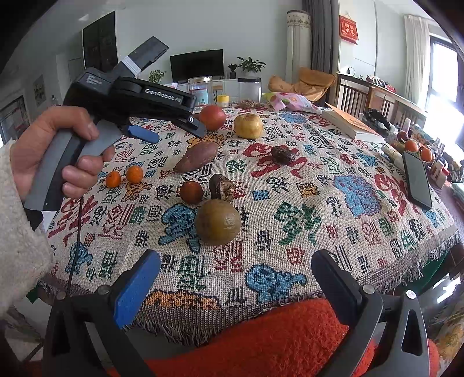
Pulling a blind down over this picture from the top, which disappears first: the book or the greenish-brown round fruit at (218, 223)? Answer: The book.
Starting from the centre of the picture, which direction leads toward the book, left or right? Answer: Right.
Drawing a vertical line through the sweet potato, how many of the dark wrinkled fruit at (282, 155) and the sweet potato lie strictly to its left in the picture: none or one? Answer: None.
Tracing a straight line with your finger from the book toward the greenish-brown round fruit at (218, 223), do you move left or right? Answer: Left.
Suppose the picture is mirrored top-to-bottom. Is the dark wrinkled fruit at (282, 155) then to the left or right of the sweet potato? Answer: Right.
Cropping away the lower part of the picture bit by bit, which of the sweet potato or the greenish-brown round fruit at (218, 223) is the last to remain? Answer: The sweet potato.
